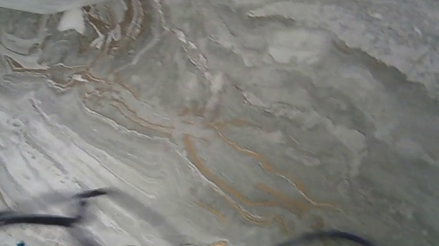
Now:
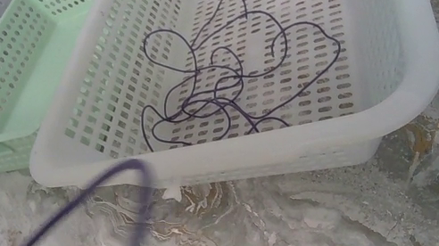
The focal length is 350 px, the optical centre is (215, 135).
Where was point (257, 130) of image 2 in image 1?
out of view
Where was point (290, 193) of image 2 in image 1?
[248, 8]
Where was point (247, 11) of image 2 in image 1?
out of view
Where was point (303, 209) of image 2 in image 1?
[269, 34]
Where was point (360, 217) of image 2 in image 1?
[364, 41]
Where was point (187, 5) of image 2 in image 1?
out of view
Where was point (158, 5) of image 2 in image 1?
out of view
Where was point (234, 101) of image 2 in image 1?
out of view
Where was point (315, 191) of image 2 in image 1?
[290, 0]
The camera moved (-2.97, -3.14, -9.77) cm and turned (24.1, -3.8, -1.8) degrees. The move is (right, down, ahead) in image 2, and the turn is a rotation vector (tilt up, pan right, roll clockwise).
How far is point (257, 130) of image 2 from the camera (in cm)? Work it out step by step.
Match in image 1: out of view, so can't triangulate
Depth: about 28.0 cm
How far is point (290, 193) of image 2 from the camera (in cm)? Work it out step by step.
Match in image 1: (248, 8)
Lens distortion: small
With the camera's turn undone = (248, 8) rotated by (-24.1, 3.8, 1.8) degrees = (271, 161)
Parallax in y = 161 - 193 = -32 px
Pixels from centre = 161 - 135 = 26 px
Depth = (focal length * move down - pixels from centre * move ahead) / parallax = (350 * (-3.14) - 26 * (-9.77)) / (-32) = (-1099 - (-254.02)) / (-32) = -844.98 / (-32) = 26.4 cm
